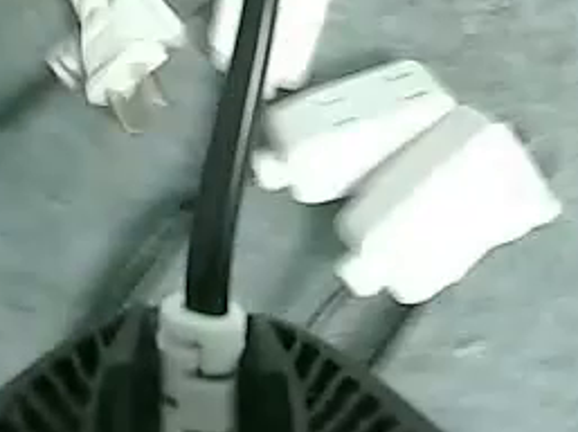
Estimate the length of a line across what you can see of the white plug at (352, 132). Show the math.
Real size ~ 2.7 cm
Edge pixels: (334, 81), (367, 174)
Size in the image = sqrt((367 - 334)**2 + (174 - 81)**2) = 99 px
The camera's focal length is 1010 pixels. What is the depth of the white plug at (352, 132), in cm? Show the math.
Depth = focal length * real size / size in the image = 1010 * 2.7 / 99 = 27.5 cm
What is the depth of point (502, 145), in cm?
28.0
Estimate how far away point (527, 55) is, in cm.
31.2
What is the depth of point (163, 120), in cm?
29.9
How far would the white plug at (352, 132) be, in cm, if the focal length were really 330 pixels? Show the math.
Depth = focal length * real size / size in the image = 330 * 2.7 / 99 = 9.0 cm
